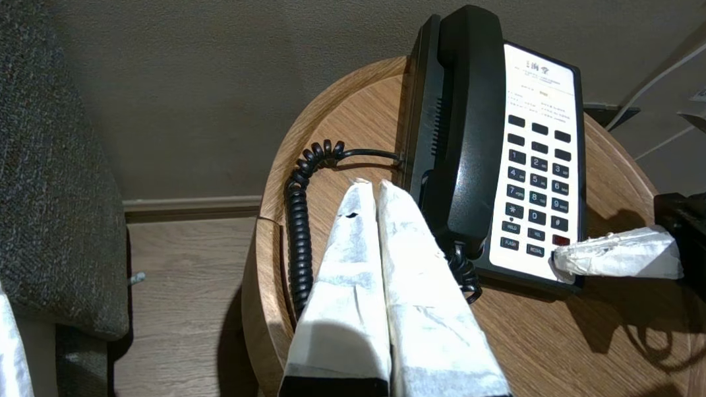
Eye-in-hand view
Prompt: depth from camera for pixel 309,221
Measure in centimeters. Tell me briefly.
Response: The distance from the camera to pixel 309,221 is 31.5cm.

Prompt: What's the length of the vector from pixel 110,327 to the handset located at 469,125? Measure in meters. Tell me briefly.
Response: A string stretched from pixel 110,327 to the handset located at 469,125 would measure 0.548m.

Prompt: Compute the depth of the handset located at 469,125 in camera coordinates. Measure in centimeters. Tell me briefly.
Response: The distance from the camera to the handset located at 469,125 is 30.5cm.

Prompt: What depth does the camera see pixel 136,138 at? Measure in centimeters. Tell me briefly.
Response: From the lens, pixel 136,138 is about 59.9cm away.

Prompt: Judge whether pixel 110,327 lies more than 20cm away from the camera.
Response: Yep.

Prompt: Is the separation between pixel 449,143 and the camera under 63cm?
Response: Yep.

